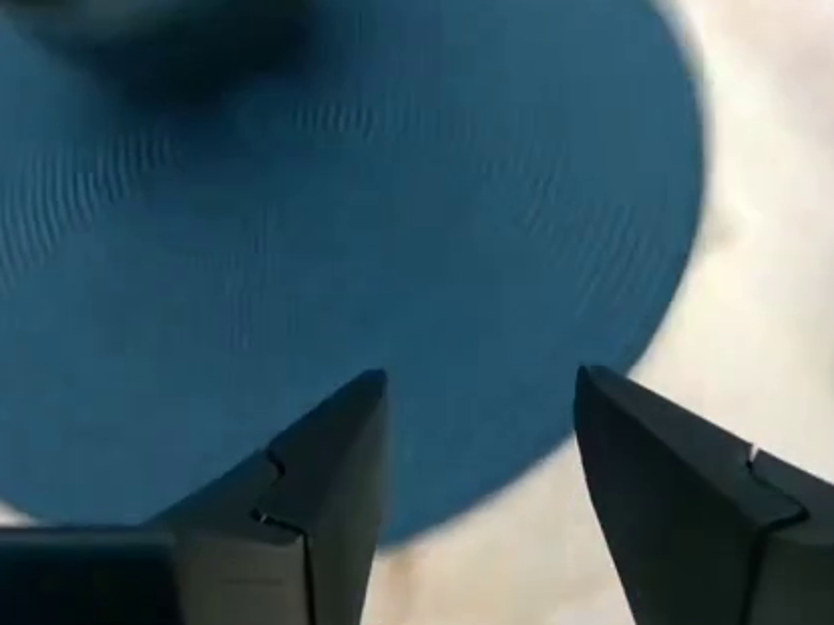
Q1. How far must the jaws travel forward to reach the level of the bowl seen at x=139, y=9?
(1) 10 cm
(2) 16 cm
A1. 2

Q2. right of the claw: the bowl seen at x=139, y=9?
(1) No
(2) Yes
A2. 1

